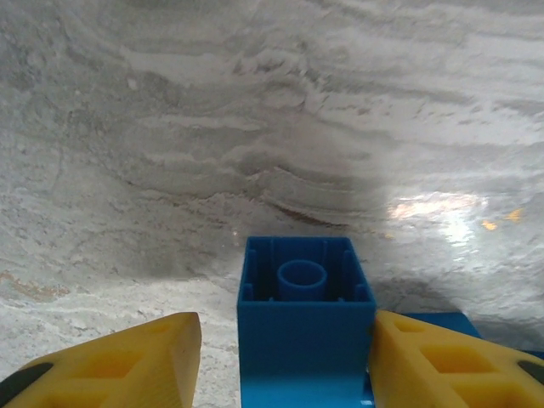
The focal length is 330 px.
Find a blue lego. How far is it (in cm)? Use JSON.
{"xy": [307, 303], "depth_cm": 7.6}
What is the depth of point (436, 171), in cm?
9.5
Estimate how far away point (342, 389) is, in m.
0.088
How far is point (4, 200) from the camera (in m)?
0.098
